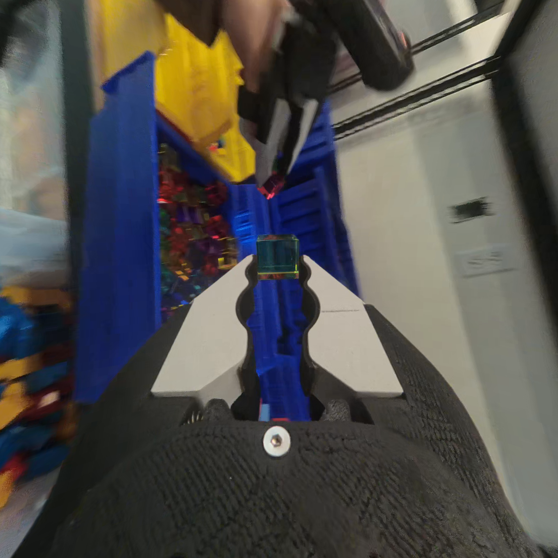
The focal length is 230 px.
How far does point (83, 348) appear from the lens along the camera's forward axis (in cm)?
19.5

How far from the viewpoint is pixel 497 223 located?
2.072ft

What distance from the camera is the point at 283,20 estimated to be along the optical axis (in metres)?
0.18

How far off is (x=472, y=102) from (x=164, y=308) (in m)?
0.95

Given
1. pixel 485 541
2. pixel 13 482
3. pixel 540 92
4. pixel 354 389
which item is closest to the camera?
pixel 485 541

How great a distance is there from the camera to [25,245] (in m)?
0.33

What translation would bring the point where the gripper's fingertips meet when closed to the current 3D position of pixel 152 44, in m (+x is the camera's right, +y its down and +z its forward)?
(-0.120, -0.209, 0.069)

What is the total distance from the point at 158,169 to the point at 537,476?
101.0 centimetres

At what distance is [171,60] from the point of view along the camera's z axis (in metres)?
0.34

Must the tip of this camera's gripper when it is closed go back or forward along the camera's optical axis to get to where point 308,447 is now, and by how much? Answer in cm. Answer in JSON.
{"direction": "back", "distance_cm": 10.4}

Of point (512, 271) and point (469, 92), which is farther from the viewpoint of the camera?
point (469, 92)

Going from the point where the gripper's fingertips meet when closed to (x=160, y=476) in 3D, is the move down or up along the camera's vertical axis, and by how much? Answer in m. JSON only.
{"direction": "down", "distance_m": 0.052}

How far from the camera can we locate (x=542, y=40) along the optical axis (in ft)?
1.60

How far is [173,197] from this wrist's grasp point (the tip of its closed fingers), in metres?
0.20

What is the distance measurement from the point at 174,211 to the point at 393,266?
0.66 m

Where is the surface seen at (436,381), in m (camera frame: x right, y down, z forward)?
(0.044, 0.029, 0.066)

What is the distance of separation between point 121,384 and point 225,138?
1.470ft

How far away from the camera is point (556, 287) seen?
0.55 meters

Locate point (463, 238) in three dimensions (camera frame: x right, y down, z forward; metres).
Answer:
(0.520, -0.114, 0.661)

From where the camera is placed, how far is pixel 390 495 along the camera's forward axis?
4.3 centimetres

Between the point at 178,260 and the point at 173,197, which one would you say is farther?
the point at 173,197

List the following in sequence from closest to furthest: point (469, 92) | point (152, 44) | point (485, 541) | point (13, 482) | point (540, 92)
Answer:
1. point (485, 541)
2. point (152, 44)
3. point (13, 482)
4. point (540, 92)
5. point (469, 92)

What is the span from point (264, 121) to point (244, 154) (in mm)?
215

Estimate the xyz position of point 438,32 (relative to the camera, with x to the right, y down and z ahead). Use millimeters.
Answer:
(438, -678, 645)

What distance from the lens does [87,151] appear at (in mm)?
248

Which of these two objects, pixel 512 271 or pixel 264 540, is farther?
pixel 512 271

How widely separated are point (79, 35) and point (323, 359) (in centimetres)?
43.6
